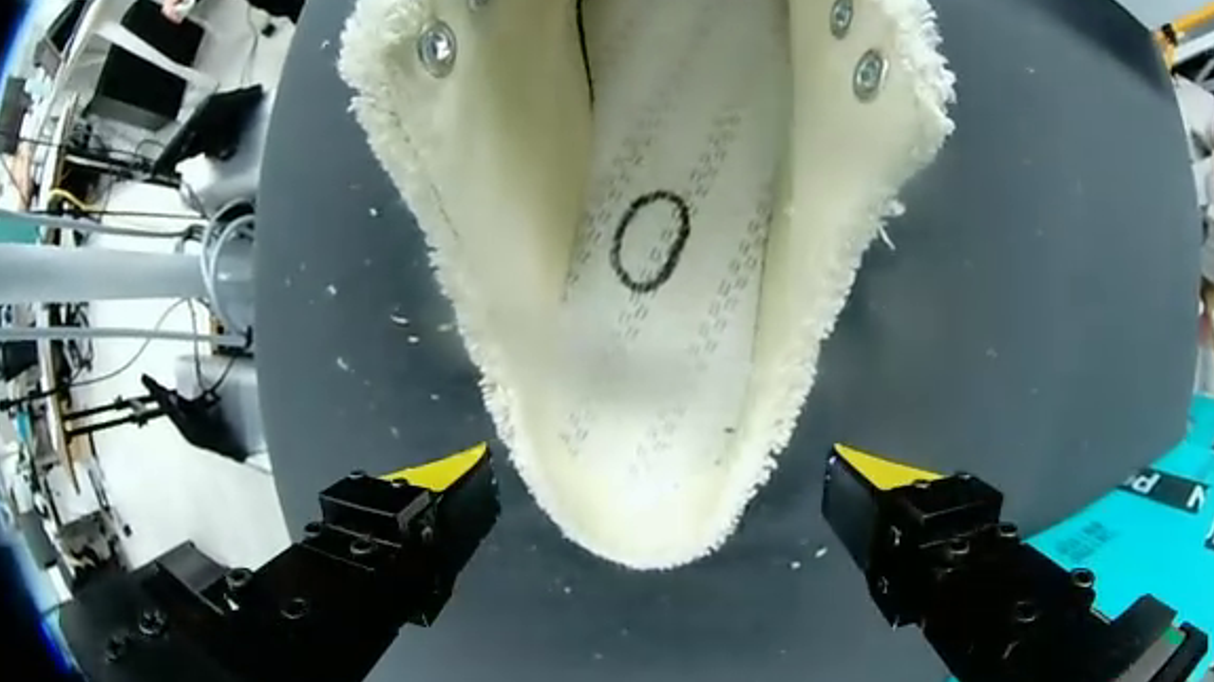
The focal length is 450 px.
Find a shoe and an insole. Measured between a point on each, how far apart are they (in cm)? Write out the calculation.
Shoe: pixel (651, 85), depth ≈ 13.9 cm
Insole: pixel (689, 32), depth ≈ 14.0 cm
Difference across the image ≈ 2.7 cm
Depth difference = 14.0 − 13.9 = 0.1 cm
Total distance = √(difference across the image² + depth difference²) = √(2.7² + 0.1²) = 2.7 cm
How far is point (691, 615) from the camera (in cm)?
15.4
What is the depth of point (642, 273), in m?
0.139
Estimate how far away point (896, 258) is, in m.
0.155
